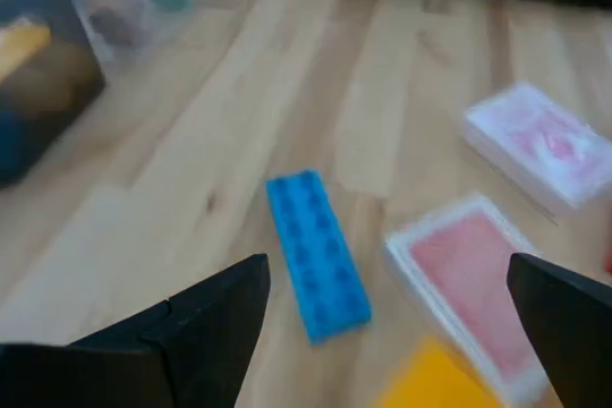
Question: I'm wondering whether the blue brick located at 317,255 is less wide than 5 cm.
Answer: yes

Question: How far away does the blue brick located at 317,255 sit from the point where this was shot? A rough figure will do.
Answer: About 0.19 m.

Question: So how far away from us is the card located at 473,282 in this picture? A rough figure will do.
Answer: The camera is 0.18 m from the card located at 473,282.

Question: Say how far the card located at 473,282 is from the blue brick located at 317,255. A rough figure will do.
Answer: Approximately 0.08 m.

